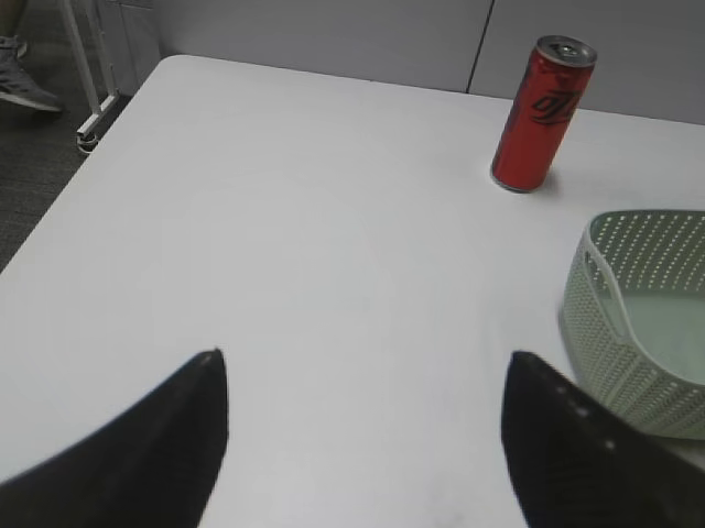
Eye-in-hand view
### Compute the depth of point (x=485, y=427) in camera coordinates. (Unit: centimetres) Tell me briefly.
Maybe 39 cm.

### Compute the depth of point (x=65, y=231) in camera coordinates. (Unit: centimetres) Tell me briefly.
Maybe 48 cm.

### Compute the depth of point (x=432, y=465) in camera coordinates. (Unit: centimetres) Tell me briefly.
Maybe 37 cm.

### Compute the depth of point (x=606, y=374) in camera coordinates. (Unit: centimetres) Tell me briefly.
Maybe 37 cm.

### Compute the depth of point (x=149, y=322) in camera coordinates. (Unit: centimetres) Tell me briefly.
Maybe 42 cm.

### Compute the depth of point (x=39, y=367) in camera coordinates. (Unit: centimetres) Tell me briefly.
Maybe 38 cm.

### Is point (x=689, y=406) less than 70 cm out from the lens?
yes

